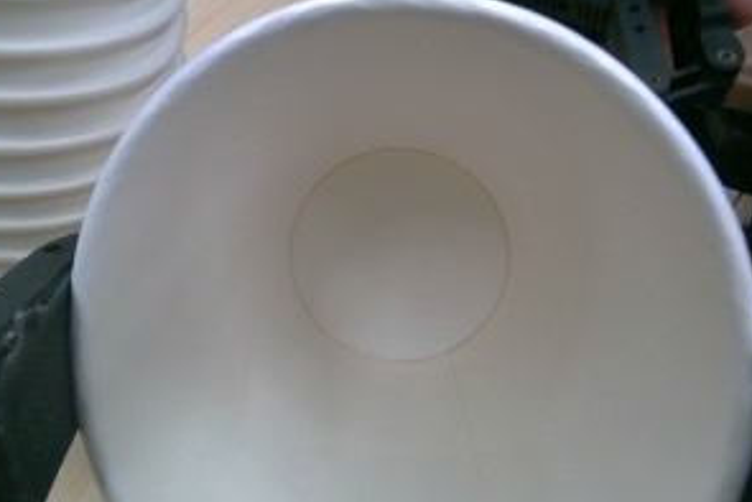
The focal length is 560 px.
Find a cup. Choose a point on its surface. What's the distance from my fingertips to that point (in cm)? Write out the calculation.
Where the fingertips would meet: pixel (350, 253), depth: about 11.4 cm
Cup: pixel (401, 256), depth: about 10.7 cm
Forward = object depth - fingertip depth = 10.7 - 11.4 = -0.7 cm
Right of the fingertips: about 0.9 cm
Down from the fingertips: about 0.0 cm
Total distance = sqrt(forward^2 + right^2 + down^2) = sqrt((-0.7)^2 + 0.9^2 + 0.0^2) = 1.1 cm
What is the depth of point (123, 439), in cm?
8.0
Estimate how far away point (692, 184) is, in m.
0.064
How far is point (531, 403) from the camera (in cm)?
9.1
